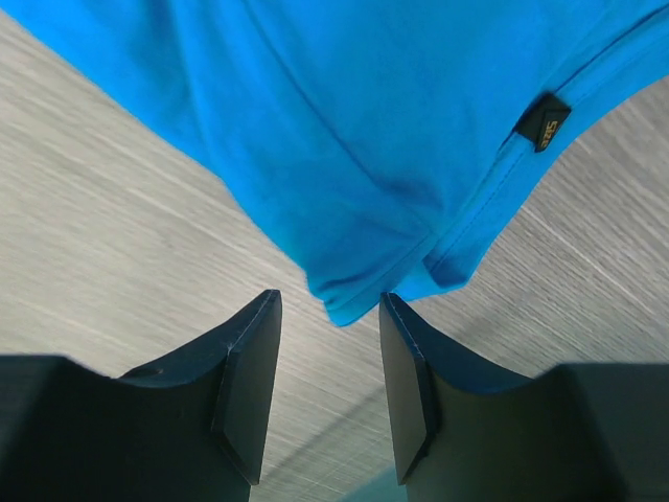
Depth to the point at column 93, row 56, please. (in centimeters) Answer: 13.0 centimeters
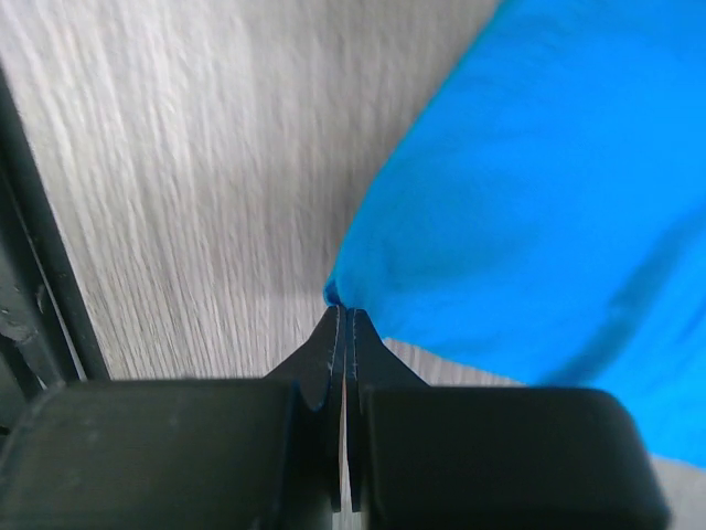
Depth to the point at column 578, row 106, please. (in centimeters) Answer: 13.7 centimeters
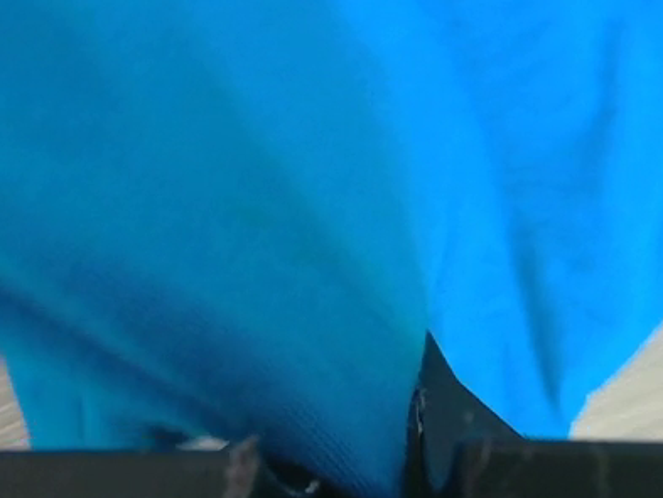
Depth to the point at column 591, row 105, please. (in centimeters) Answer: 18.9 centimeters
